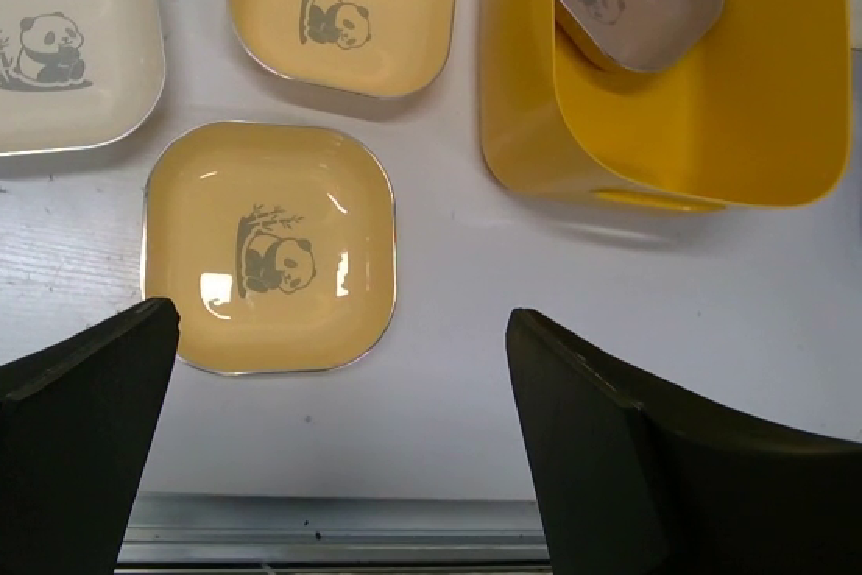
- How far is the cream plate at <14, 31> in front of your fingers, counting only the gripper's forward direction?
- 239 mm ahead.
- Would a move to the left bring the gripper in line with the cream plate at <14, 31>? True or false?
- True.
